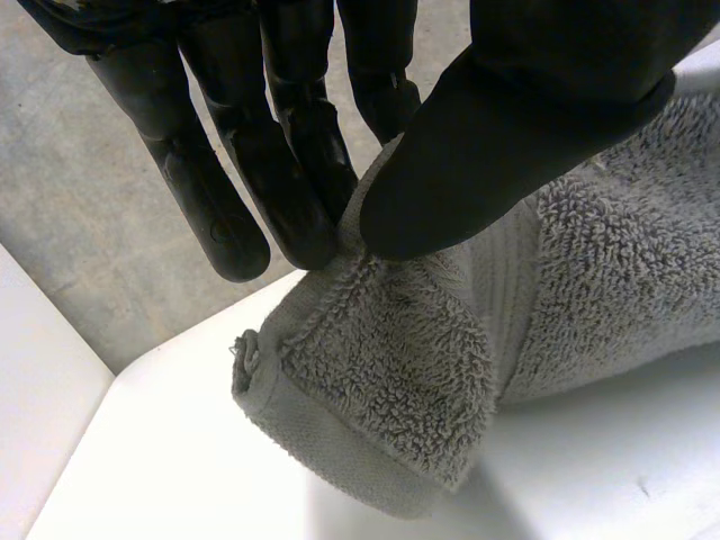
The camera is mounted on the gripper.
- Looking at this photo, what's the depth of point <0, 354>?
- About 464 millimeters.
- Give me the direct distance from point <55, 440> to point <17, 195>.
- ~310 millimeters
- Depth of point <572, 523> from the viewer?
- It's 185 millimeters away.
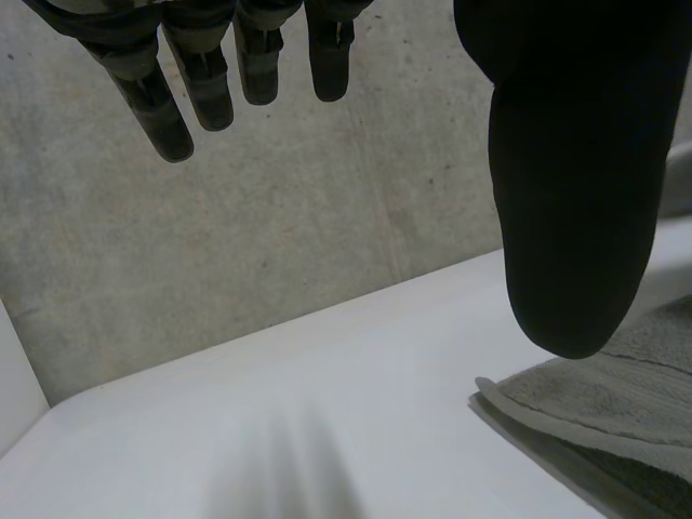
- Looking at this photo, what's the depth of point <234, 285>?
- About 666 millimeters.
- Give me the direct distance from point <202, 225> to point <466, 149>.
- ~455 millimeters
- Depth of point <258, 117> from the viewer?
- It's 644 millimeters away.
